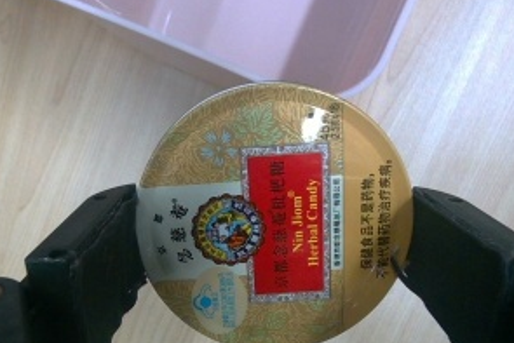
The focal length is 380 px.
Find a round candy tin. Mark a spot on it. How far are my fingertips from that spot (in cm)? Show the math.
Where the fingertips would meet: pixel (269, 223), depth ≈ 11.4 cm
Round candy tin: pixel (274, 208), depth ≈ 8.9 cm
Ahead = object depth - fingertip depth = 8.9 - 11.4 = -2.5 cm
Right of the fingertips ≈ -0.1 cm
Down from the fingertips ≈ -0.5 cm
Total distance = √(ahead² + right² + down²) = √((-2.5)² + (-0.1)² + (-0.5)²) = 2.6 cm
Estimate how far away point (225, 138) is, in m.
0.086
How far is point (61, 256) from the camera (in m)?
0.068
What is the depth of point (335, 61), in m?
0.254
